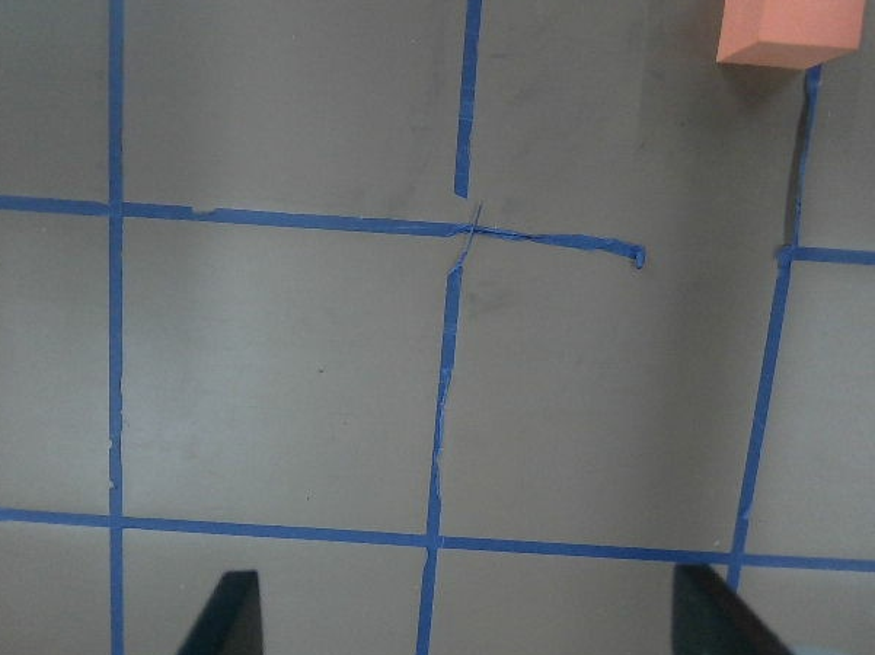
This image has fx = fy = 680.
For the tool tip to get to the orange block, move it 21.4 cm to the right, 22.0 cm up and 27.3 cm forward.
